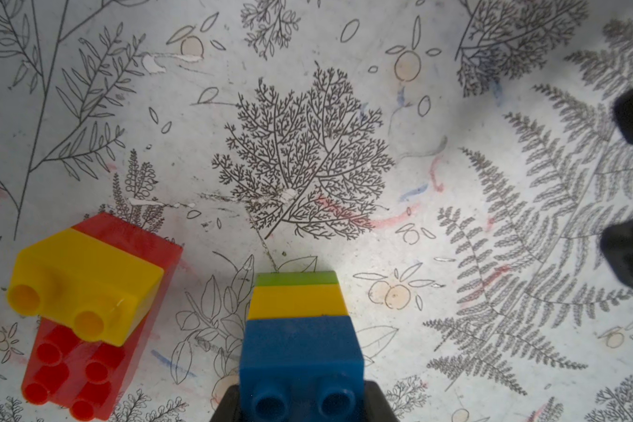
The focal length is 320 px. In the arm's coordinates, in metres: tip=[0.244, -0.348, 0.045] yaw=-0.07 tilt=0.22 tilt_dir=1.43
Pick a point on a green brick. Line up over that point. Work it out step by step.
Green brick: at (266, 279)
Spot straight below the gripper: (298, 397)
Offset right in the image ~ -0.013 m
Offset up in the image ~ 0.022 m
Image right, in the arm's axes = (cos(yaw), sin(yaw)) = (cos(-0.07), sin(-0.07)) = (0.998, -0.070)
Image up, in the arm's axes = (-sin(yaw), cos(yaw)) = (0.070, 0.998)
Move = offset right * image right + offset up * image up = -0.013 * (0.998, -0.070) + 0.022 * (0.070, 0.998) = (-0.011, 0.023) m
Target = tip + move = (0.244, -0.348) + (-0.011, 0.023) = (0.233, -0.325) m
Distance to move = sqrt((-0.011)**2 + 0.023**2) = 0.025 m
Lined up before the move (within 0.02 m)? 0.025 >= 0.02, so no
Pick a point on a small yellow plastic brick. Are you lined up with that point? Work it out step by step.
Small yellow plastic brick: at (81, 282)
Spot straight below the gripper: (298, 397)
Offset right in the image ~ -0.057 m
Offset up in the image ~ 0.037 m
Image right, in the arm's axes = (cos(yaw), sin(yaw)) = (cos(-0.07), sin(-0.07)) = (0.998, -0.070)
Image up, in the arm's axes = (-sin(yaw), cos(yaw)) = (0.070, 0.998)
Move = offset right * image right + offset up * image up = -0.057 * (0.998, -0.070) + 0.037 * (0.070, 0.998) = (-0.054, 0.041) m
Target = tip + move = (0.244, -0.348) + (-0.054, 0.041) = (0.190, -0.307) m
Distance to move = sqrt((-0.054)**2 + 0.041**2) = 0.068 m
Lined up (within 0.02 m)? 0.068 >= 0.02, so no
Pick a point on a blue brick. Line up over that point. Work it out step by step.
Blue brick: at (300, 361)
Spot straight below the gripper: (298, 397)
Offset right in the image ~ 0.000 m
Offset up in the image ~ 0.021 m
Image right, in the arm's axes = (cos(yaw), sin(yaw)) = (cos(-0.07), sin(-0.07)) = (0.998, -0.070)
Image up, in the arm's axes = (-sin(yaw), cos(yaw)) = (0.070, 0.998)
Move = offset right * image right + offset up * image up = 0.000 * (0.998, -0.070) + 0.021 * (0.070, 0.998) = (0.001, 0.021) m
Target = tip + move = (0.244, -0.348) + (0.001, 0.021) = (0.245, -0.327) m
Distance to move = sqrt(0.001**2 + 0.021**2) = 0.021 m
Lined up before the move (within 0.02 m)? 0.021 >= 0.02, so no
